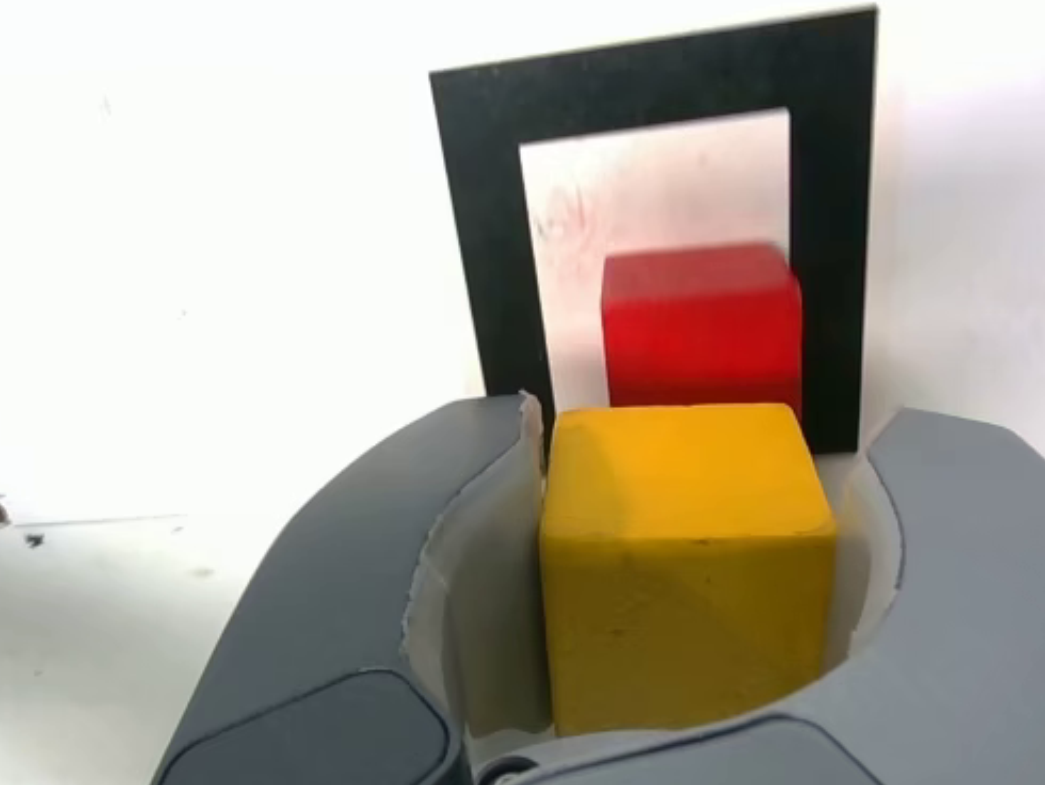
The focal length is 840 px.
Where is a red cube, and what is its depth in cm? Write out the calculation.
Pixel: (700, 321)
Endpoints: (604, 329), (800, 329)
Span in pixels = 800 - 604 = 196 px
Actual span ~ 3.9 cm
Distance from the camera = focal length * actual span / span in pixels = 840 * 3.9 / 196 = 16.7 cm
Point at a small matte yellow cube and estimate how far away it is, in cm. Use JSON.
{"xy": [724, 602], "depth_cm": 11.5}
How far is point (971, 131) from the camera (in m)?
0.182
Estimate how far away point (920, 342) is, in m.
0.206
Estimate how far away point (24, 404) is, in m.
0.240
